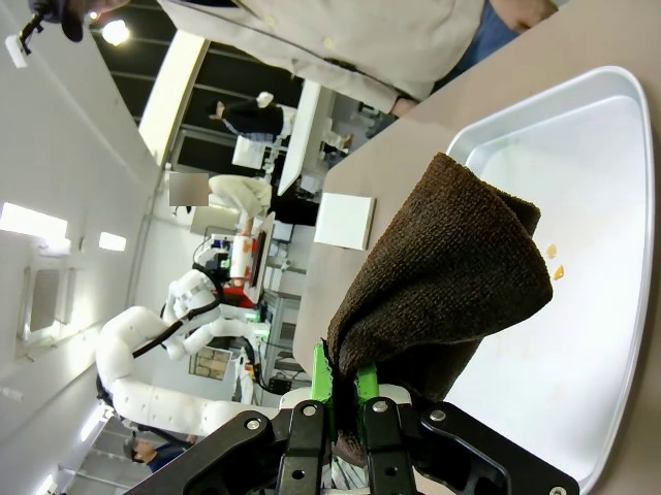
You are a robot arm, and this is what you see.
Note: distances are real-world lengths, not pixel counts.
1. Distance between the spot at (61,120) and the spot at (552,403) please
It comes to 306.8 centimeters.
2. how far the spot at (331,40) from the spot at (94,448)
Roughly 453.0 centimeters in a straight line.
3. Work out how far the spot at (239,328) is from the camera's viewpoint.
Depth: 230.7 centimeters.
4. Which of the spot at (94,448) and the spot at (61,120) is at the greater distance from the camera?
The spot at (94,448).
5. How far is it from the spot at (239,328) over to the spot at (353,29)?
Looks like 203.1 centimeters.
